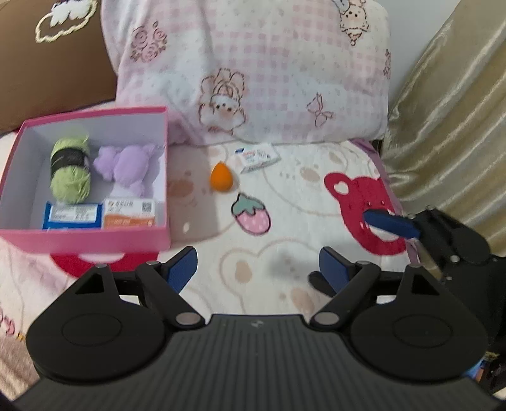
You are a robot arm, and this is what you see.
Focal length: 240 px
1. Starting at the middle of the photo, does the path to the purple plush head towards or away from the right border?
away from
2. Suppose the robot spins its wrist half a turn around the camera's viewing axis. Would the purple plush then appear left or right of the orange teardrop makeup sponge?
right
